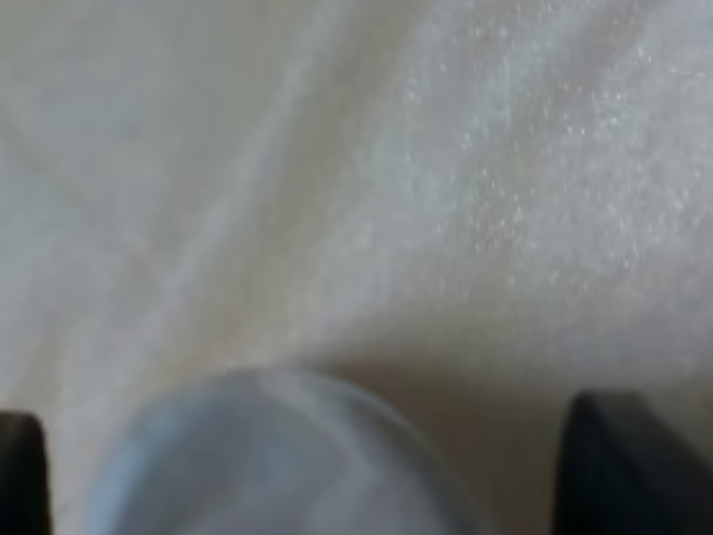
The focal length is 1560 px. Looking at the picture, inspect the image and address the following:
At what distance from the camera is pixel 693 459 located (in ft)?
0.366

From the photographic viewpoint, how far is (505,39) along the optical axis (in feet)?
0.690

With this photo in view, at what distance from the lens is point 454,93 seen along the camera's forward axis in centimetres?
21.1

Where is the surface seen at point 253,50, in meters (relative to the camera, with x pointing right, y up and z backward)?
(-0.014, 0.030, -0.211)

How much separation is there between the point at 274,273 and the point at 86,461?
0.037 m

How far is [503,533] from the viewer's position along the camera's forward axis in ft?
0.701

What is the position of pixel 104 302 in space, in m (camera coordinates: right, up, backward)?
(-0.035, -0.005, -0.214)

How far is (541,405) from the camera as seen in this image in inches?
8.40

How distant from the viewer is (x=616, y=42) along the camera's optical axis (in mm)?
210

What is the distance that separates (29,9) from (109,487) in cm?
6.6

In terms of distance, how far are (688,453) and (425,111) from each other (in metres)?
0.108

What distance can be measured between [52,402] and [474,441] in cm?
5.8

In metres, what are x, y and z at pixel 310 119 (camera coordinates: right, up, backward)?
(-0.006, 0.020, -0.212)

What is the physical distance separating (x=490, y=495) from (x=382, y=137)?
0.050m

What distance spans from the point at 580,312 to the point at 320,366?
3.5 cm

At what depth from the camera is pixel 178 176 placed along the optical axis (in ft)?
0.698

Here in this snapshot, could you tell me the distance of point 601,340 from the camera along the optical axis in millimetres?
213

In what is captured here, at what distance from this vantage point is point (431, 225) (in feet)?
0.696
